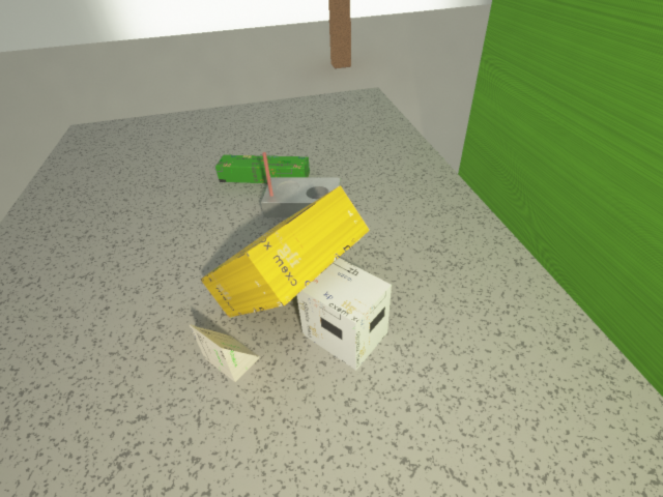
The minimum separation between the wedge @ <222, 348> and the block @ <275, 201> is 189mm.
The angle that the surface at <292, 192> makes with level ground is 7°.
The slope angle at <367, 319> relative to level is 89°.
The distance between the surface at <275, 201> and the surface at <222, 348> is 240mm.
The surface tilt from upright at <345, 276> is 90°.
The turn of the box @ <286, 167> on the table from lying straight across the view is 7°.
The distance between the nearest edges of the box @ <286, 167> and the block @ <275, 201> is 19mm.
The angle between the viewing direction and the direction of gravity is 49°.
